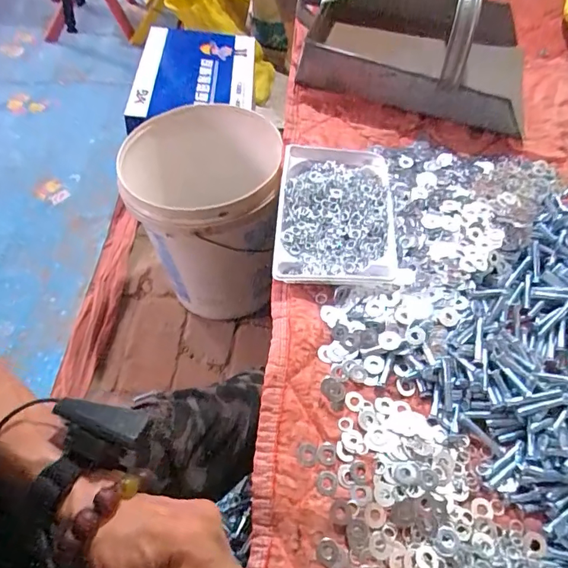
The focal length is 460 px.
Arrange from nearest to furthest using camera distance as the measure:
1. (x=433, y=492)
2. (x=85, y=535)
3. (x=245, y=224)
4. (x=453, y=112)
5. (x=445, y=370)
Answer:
(x=85, y=535) < (x=433, y=492) < (x=445, y=370) < (x=453, y=112) < (x=245, y=224)

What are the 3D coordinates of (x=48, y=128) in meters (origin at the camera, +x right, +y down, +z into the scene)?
(-0.594, -0.391, 1.163)

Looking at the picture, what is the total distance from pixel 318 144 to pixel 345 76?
0.11 meters

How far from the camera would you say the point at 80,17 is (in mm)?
1312

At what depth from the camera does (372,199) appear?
24.53 inches

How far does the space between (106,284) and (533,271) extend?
2.738ft

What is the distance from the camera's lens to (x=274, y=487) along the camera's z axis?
44.3 cm

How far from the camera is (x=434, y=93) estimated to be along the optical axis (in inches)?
26.91

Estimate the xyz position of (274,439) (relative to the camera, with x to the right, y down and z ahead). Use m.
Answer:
(-0.009, 0.158, 0.468)

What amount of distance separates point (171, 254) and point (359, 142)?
38.4cm

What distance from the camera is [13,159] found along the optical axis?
1.15 meters

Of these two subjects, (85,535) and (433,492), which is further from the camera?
(433,492)

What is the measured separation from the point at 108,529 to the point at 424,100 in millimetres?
679

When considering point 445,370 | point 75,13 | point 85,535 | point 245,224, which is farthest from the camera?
point 75,13

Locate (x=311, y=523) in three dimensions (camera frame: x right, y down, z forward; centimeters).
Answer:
(2.5, 22.1, 42.5)

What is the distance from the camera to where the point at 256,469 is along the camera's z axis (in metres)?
0.46

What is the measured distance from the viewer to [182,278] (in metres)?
0.92

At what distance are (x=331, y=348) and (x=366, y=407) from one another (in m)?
0.07

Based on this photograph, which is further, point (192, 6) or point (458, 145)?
point (192, 6)

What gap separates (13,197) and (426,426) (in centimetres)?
109.1

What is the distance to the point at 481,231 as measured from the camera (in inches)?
23.36

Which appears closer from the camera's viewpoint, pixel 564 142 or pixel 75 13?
pixel 564 142

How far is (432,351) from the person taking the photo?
0.51 m
